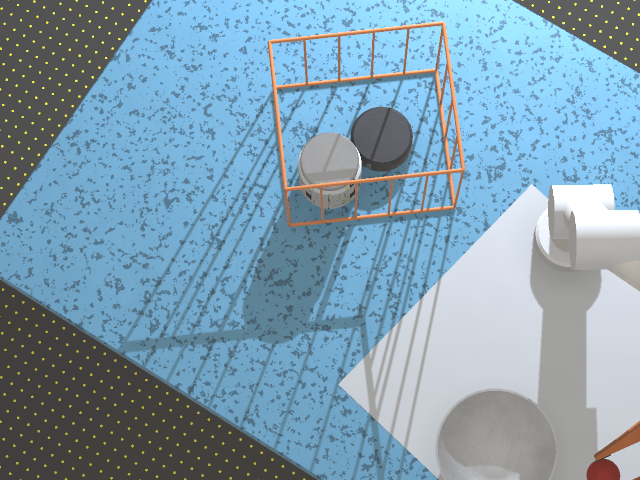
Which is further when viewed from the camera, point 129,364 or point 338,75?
point 129,364

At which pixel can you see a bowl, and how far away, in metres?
(496,439), 2.332 metres

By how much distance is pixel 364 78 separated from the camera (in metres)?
2.456

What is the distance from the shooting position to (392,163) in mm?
2398

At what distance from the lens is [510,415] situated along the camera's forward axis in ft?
7.647

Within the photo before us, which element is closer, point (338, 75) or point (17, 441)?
point (338, 75)

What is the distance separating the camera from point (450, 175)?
2420mm

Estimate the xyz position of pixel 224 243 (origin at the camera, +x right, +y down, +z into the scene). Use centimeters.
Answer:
(-13.0, 0.5, 240.6)

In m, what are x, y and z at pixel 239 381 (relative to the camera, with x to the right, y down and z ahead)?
(-0.108, 0.189, 2.359)

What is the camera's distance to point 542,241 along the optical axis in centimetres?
236.5

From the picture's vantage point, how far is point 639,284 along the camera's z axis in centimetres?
204.6

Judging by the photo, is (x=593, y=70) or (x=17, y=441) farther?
(x=17, y=441)

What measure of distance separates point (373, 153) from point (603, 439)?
49.1 centimetres

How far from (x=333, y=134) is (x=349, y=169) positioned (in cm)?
5.3

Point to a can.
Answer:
(382, 138)

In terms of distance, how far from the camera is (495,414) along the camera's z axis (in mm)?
2334

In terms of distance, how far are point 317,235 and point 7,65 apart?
3.190 feet

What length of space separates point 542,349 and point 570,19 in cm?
96.9

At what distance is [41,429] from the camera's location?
2985mm
